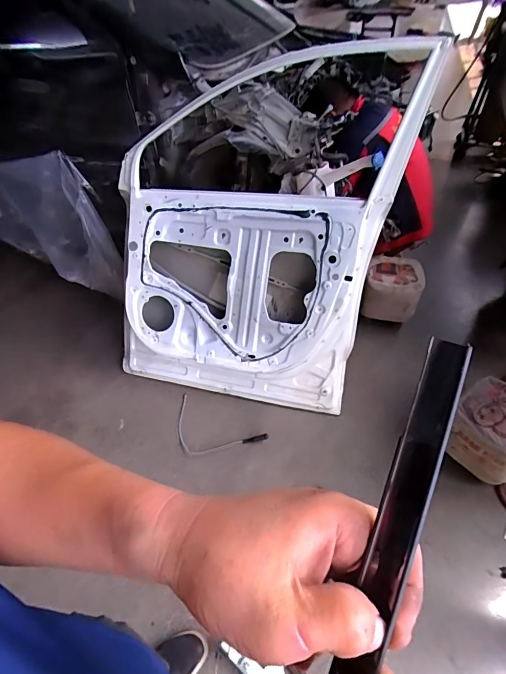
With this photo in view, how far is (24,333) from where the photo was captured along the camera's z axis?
2093mm

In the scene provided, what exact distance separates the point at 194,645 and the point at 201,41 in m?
1.936

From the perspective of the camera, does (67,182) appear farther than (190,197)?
Yes

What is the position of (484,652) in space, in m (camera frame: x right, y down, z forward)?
(0.643, 0.877, 1.078)

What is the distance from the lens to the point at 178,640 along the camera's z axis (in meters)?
1.099

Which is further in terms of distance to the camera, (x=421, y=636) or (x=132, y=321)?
(x=132, y=321)

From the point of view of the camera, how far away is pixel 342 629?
0.524 ft

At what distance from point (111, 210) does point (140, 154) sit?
0.407 metres

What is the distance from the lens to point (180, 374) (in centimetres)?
175.4

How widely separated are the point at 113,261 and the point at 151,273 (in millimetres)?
421

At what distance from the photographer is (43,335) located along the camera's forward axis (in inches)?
81.81

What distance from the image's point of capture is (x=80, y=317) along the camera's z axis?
2.158m

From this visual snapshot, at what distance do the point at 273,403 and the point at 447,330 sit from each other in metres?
0.869

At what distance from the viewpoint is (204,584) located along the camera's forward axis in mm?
179

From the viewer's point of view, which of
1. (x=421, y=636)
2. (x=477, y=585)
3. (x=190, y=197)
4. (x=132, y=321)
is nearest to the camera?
(x=421, y=636)

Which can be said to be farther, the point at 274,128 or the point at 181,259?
the point at 181,259

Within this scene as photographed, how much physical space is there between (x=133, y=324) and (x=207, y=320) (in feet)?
1.163

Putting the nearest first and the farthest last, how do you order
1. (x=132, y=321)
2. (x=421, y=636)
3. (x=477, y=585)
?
(x=421, y=636), (x=477, y=585), (x=132, y=321)

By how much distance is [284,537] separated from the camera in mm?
185

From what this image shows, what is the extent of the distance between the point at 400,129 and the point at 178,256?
3.204 ft

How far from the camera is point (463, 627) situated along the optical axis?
3.688ft

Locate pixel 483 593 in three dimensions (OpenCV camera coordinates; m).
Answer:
(0.702, 0.782, 1.182)

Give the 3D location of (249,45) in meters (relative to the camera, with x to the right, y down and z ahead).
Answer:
(-0.015, -1.132, 1.502)
